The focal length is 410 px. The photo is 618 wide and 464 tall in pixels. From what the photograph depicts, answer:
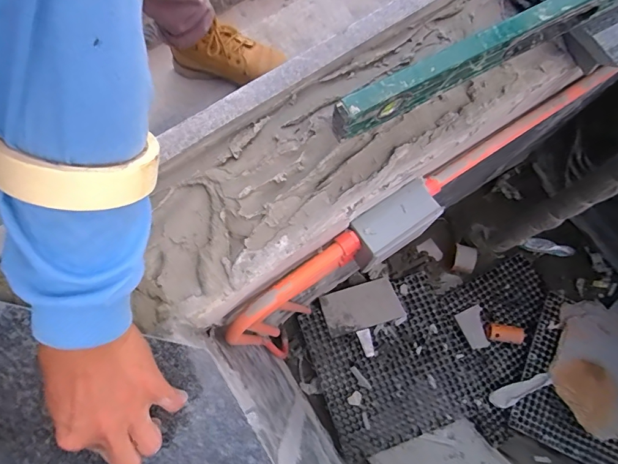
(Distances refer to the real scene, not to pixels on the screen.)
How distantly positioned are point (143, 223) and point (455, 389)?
141.3cm

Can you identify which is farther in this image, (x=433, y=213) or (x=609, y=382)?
(x=609, y=382)

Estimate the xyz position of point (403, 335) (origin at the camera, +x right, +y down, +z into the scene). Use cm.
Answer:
(34.2, 37.5, 149.2)

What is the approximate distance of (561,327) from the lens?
1.503 metres

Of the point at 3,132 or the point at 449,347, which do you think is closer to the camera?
the point at 3,132

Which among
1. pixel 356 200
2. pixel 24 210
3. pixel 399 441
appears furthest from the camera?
pixel 399 441

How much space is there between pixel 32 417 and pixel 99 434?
0.125m

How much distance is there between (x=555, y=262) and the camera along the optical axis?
1607 mm

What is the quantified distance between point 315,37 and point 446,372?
1.164m

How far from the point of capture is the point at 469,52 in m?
0.424

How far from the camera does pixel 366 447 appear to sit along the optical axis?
54.22 inches

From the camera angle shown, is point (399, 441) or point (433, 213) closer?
point (433, 213)

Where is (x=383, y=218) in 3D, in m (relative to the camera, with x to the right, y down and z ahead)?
(0.101, -0.018, 0.562)

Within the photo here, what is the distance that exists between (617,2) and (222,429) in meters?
0.651

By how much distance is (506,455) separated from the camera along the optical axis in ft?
4.706

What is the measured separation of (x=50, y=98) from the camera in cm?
19.5

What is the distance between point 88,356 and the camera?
1.017ft

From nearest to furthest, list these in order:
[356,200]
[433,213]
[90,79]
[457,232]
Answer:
1. [90,79]
2. [356,200]
3. [433,213]
4. [457,232]

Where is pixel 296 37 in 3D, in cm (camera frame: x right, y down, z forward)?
(-3.1, -48.6, 103.0)

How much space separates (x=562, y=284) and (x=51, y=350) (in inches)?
68.85

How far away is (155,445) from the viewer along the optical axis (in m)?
0.339

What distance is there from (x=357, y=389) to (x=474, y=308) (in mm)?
533

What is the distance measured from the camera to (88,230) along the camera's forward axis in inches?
9.80
